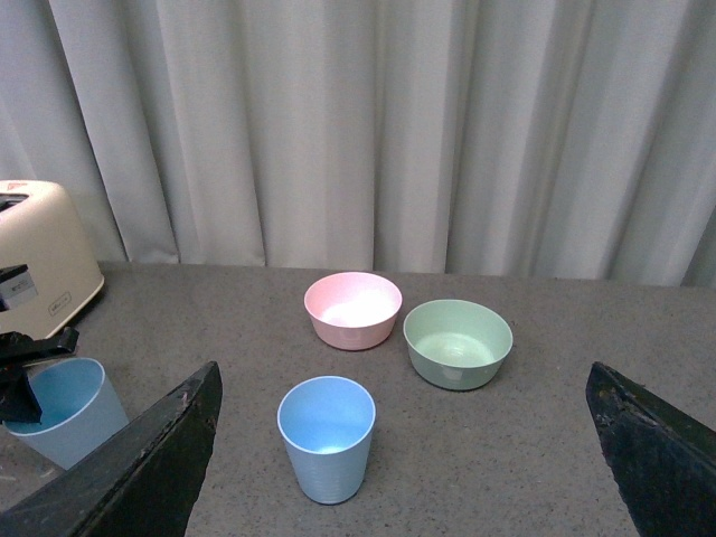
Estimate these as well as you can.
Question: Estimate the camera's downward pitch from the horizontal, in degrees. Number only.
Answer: 30

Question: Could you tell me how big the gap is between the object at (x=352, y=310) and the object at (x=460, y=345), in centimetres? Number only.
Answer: 1.0

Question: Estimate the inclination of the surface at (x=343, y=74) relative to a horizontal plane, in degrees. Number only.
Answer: 88

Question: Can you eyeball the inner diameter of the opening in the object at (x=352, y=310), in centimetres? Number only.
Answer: 11.2

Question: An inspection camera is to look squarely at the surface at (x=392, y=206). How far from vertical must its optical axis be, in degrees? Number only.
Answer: 89

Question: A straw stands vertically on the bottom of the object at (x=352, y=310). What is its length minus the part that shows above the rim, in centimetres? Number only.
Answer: 4.3

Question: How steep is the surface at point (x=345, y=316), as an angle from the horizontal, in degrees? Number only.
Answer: 11

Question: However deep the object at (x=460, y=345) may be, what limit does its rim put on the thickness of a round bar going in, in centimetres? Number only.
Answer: 11.2

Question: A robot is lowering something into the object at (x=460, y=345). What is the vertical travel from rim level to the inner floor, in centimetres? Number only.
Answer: 4.4

